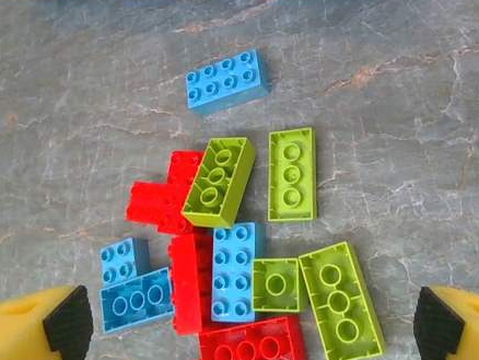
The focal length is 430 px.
The light blue brick @ (230, 82) doesn't move. Which direction in the frame, up or down, does the long lime green plastic brick @ (339, 297) have to travel to reach it? Up
Picture the gripper moving 0.1 m forward the way it points: would its fingertips end up past the light blue brick @ (230, 82)? Answer yes or no. No
Using the lime green lego @ (293, 148) as the origin, is the light blue brick @ (230, 82) up or down along the image's vertical axis? Up
Seen from the wrist camera, is moving the light blue brick @ (230, 82) toward the long lime green plastic brick @ (339, 297) a move to the right or to the left? Right
If the gripper moves 0.3 m forward, will its fingertips undershoot the long lime green plastic brick @ (339, 297)? Answer yes or no. No
left or right: the lime green lego @ (293, 148) position relative to gripper in the image? Right
